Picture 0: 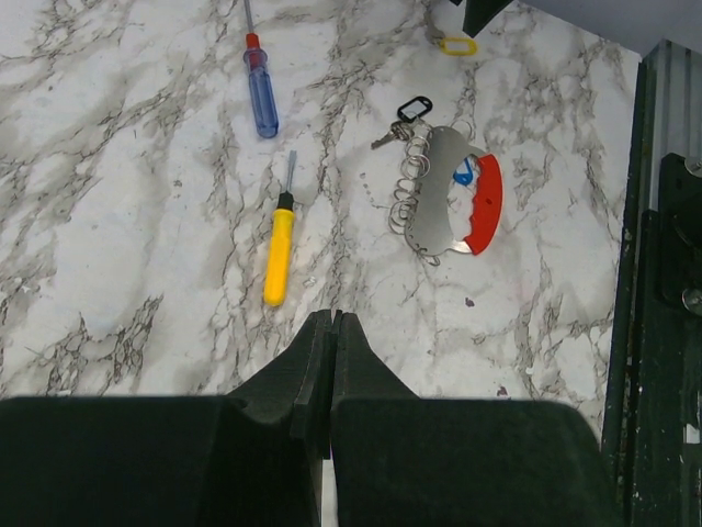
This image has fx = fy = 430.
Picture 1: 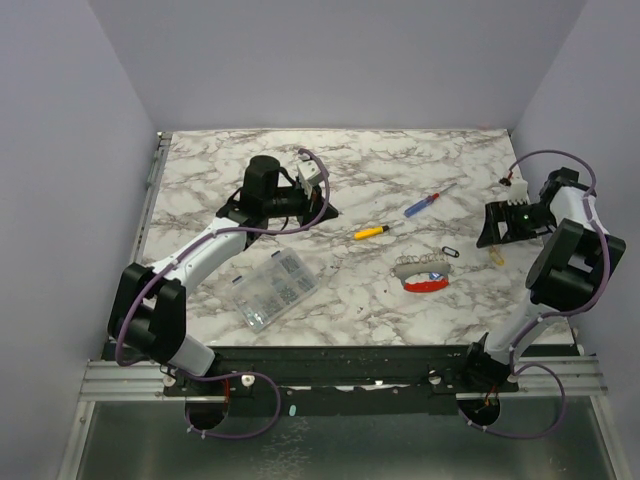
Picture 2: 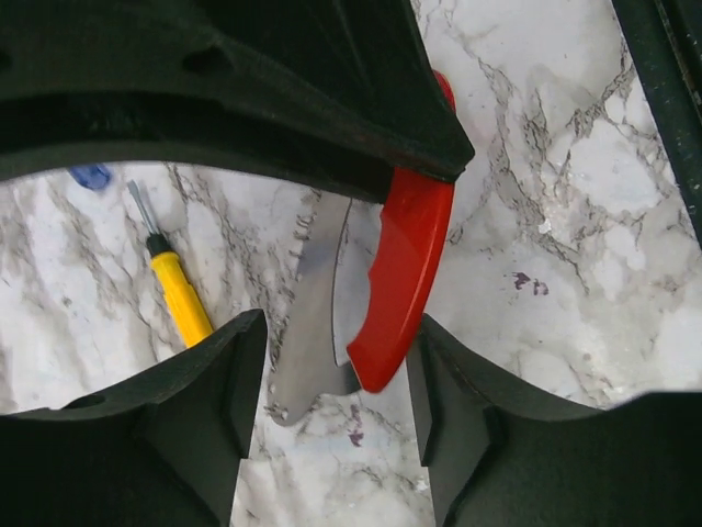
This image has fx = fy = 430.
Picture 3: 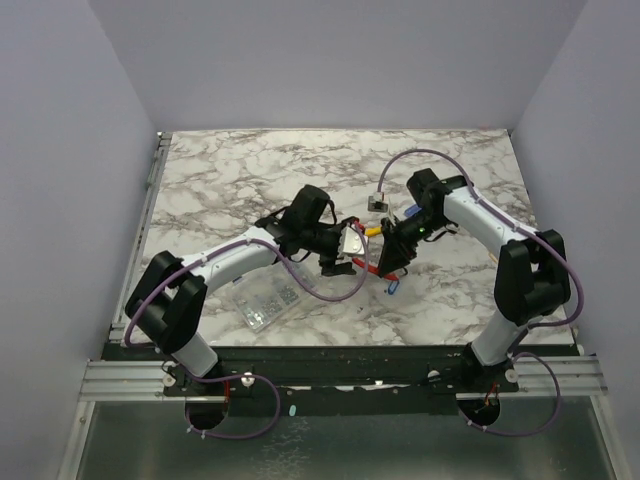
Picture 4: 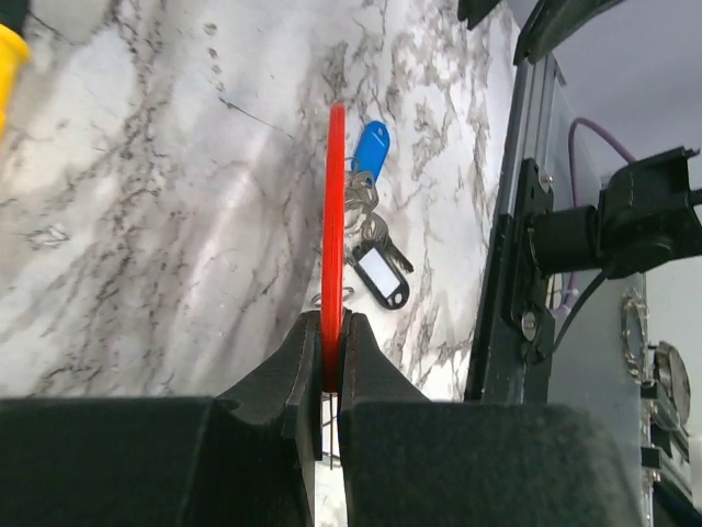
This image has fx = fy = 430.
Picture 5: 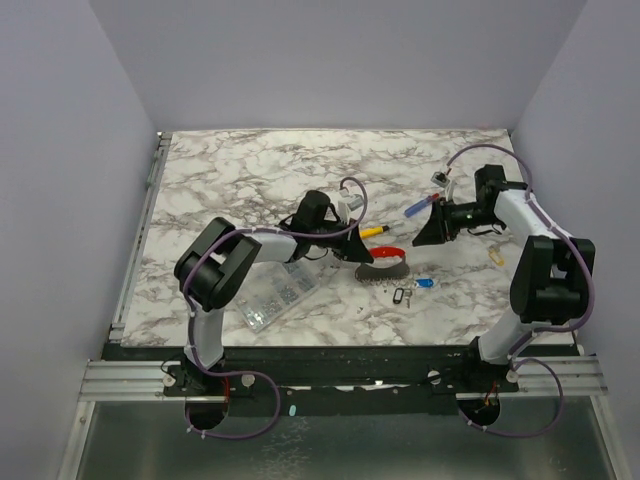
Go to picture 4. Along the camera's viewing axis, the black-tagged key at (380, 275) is 27 cm out.
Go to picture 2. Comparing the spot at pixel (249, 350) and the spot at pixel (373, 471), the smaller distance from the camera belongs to the spot at pixel (249, 350).
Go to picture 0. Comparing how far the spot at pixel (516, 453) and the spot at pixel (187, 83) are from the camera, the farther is the spot at pixel (187, 83).
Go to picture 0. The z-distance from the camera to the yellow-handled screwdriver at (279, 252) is 35 cm.
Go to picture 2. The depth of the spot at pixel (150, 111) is 10 cm.
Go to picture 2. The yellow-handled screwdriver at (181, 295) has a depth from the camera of 29 cm.
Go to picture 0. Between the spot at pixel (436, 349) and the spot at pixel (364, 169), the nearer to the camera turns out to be the spot at pixel (436, 349).
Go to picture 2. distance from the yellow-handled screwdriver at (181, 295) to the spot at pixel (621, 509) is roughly 28 cm
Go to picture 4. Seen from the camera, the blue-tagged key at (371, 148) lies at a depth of 27 cm.
